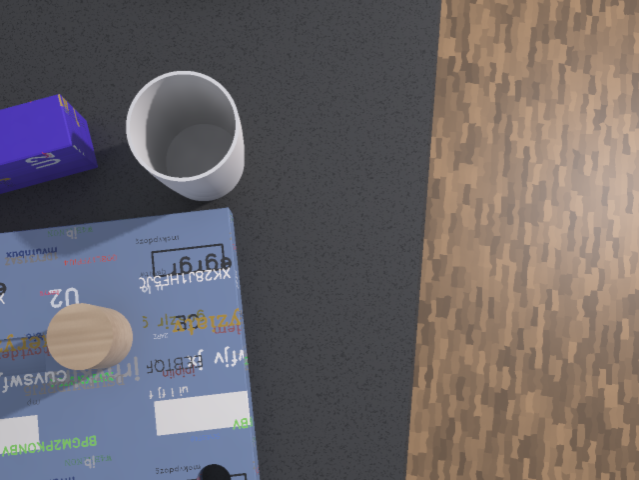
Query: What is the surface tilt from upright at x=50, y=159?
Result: Roughly 0 deg
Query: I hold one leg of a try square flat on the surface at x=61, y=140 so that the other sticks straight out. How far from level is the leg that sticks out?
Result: Roughly 89 deg
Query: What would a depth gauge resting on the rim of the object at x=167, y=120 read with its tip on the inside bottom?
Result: Roughly 8.2 centimetres
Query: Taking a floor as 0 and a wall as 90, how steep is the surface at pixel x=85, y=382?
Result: Roughly 0 deg
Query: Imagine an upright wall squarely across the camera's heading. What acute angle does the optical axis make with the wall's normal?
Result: Roughly 83 deg
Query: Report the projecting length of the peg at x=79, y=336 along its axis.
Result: Roughly 4.8 centimetres
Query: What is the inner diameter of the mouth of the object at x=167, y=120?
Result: Roughly 5.4 centimetres
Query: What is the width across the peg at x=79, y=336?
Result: Roughly 3.4 centimetres
